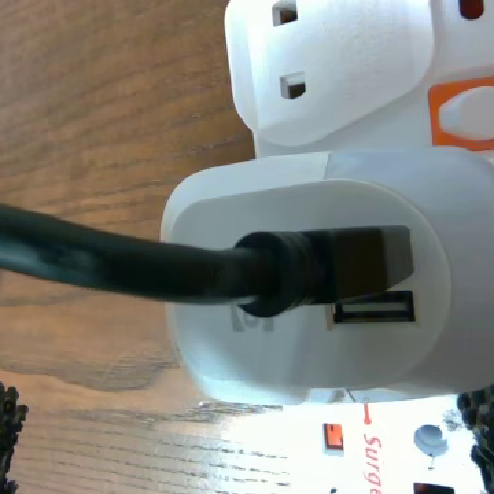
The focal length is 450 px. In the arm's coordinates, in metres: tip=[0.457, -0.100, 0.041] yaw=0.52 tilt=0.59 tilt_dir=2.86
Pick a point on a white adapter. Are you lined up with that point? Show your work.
White adapter: pixel (368, 350)
Spot straight below the gripper: (218, 408)
Gap right in the picture ≈ 0.031 m
Gap up in the picture ≈ 0.017 m
Picture right, in the arm's axes = (cos(yaw), sin(yaw)) = (cos(0.52), sin(0.52)) = (0.868, 0.497)
Picture up, in the arm's axes = (-sin(yaw), cos(yaw)) = (-0.497, 0.868)
Move = gap right × picture right + gap up × picture up = 0.031 × (0.868, 0.497) + 0.017 × (-0.497, 0.868) = (0.018, 0.030) m
Target = tip + move = (0.457, -0.100) + (0.018, 0.030) = (0.475, -0.070) m
Length of the move = √(0.018² + 0.030²) = 0.035 m
Lined up (within 0.02 m)? 0.035 ≥ 0.02, so no
